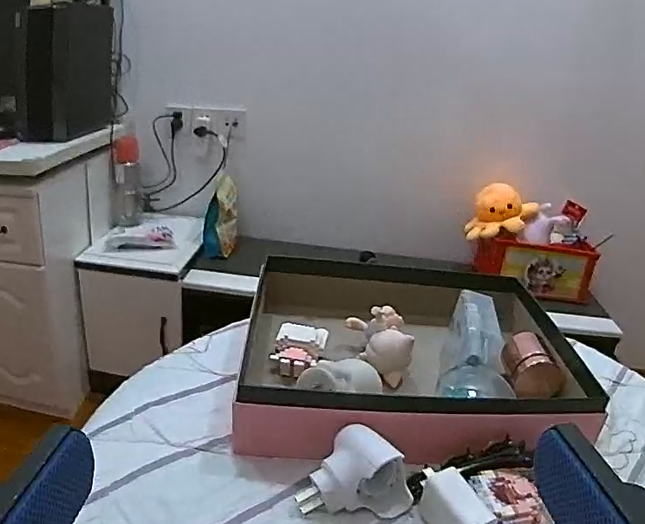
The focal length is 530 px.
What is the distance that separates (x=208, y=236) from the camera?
4.815ft

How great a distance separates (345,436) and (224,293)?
1.033 meters

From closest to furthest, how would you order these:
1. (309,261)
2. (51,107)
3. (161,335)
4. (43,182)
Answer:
(309,261)
(43,182)
(51,107)
(161,335)

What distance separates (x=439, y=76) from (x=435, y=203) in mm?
382

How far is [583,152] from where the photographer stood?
58.48 inches

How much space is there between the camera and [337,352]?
49.5 cm

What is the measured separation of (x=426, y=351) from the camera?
514mm

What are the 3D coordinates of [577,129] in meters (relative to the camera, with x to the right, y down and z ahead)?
(0.778, -0.406, 1.462)

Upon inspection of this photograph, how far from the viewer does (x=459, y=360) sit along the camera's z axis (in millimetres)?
444

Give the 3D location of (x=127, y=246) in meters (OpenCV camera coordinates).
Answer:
(-0.529, -0.044, 1.388)

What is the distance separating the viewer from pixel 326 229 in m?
1.637

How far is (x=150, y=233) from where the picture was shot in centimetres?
144.5

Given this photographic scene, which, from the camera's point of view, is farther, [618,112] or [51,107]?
[618,112]

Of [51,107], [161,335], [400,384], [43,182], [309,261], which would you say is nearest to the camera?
[400,384]

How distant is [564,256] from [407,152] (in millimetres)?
545

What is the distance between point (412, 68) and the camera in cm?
144.7

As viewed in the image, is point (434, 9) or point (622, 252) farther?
point (622, 252)

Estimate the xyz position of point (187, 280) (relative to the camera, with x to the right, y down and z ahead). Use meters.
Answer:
(-0.344, 0.046, 1.336)

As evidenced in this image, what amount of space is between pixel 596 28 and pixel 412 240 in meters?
0.891

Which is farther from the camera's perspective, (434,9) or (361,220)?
(361,220)

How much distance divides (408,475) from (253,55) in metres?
1.363

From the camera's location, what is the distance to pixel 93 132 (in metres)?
1.363

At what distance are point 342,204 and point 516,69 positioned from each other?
2.183ft
